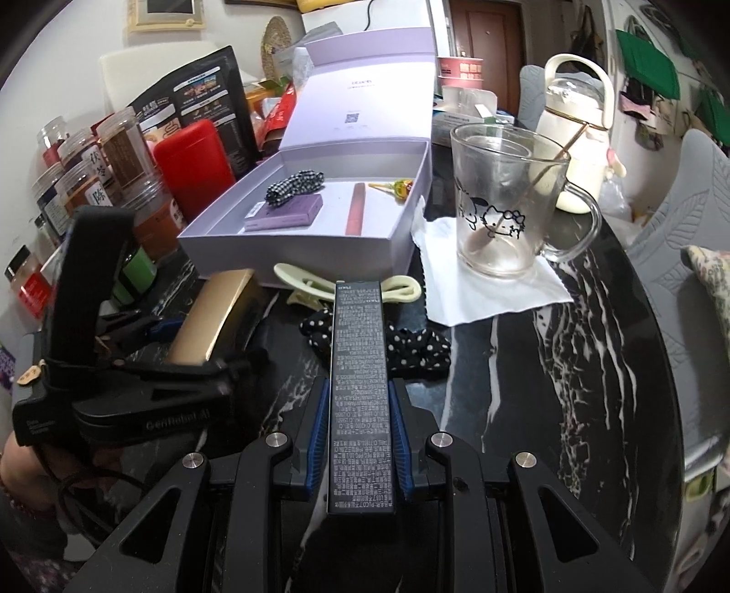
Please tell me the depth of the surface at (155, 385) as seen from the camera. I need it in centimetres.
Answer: about 10.7 centimetres
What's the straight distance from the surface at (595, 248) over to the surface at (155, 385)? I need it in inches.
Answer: about 15.0 inches
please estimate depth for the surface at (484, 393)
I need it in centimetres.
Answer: about 15.4 centimetres
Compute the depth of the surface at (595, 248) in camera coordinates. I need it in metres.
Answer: about 0.216 metres
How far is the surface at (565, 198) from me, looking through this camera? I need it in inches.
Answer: about 9.5 inches
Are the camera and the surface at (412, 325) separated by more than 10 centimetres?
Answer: yes
